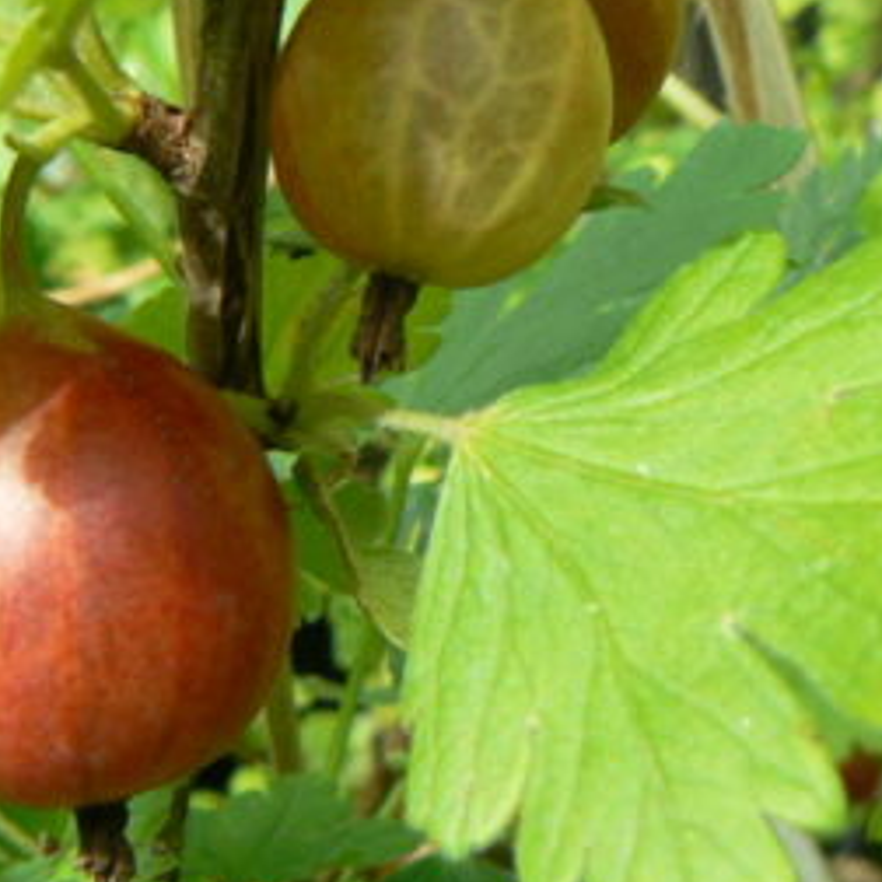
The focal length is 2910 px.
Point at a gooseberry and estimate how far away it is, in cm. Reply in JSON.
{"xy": [68, 565], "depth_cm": 14.0}
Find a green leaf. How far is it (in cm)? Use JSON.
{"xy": [750, 568], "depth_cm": 14.4}
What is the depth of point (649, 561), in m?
0.147
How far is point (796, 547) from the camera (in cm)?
14.4
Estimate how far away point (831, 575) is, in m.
0.142
